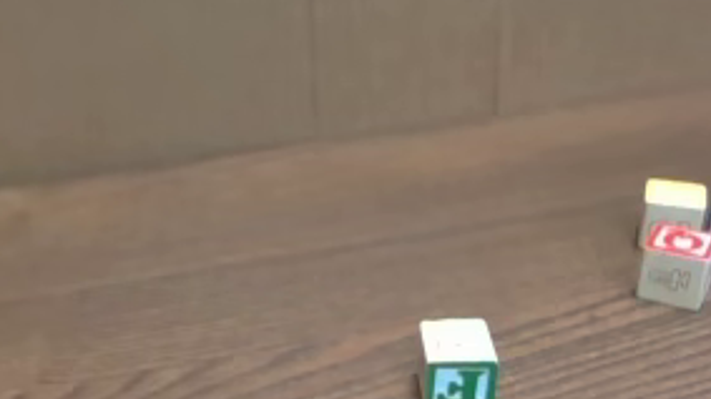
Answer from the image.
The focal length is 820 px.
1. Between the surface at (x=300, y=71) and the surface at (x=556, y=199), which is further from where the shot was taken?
the surface at (x=300, y=71)
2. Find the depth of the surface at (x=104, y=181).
roughly 0.586 metres
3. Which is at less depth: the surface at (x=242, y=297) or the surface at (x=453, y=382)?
the surface at (x=453, y=382)
